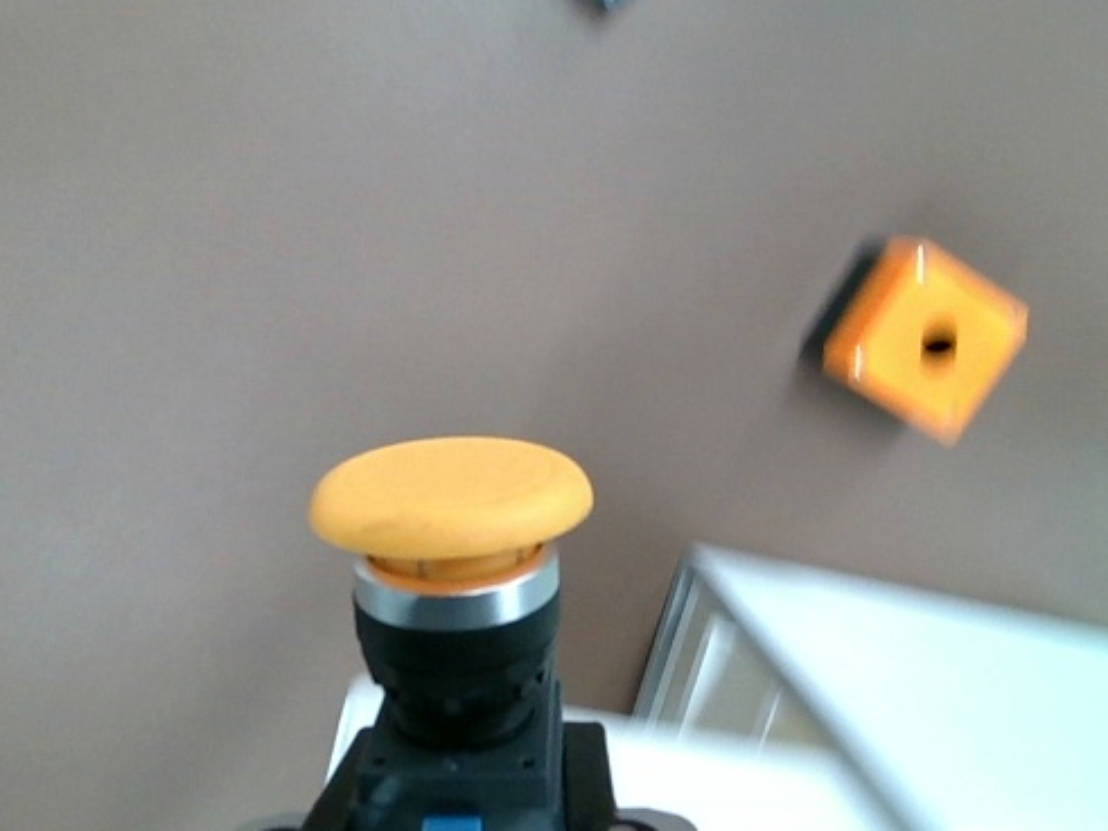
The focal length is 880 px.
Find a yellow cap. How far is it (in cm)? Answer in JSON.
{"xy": [434, 506], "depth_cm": 11.7}
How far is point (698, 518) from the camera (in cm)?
54.5
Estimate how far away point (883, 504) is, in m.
0.559
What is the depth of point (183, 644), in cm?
52.7
